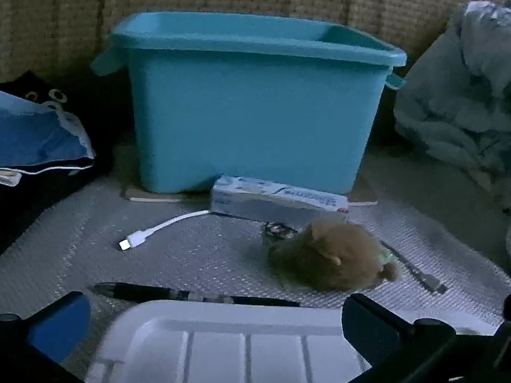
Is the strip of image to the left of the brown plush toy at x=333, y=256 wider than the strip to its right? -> yes
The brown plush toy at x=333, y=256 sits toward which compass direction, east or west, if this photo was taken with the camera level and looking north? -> east
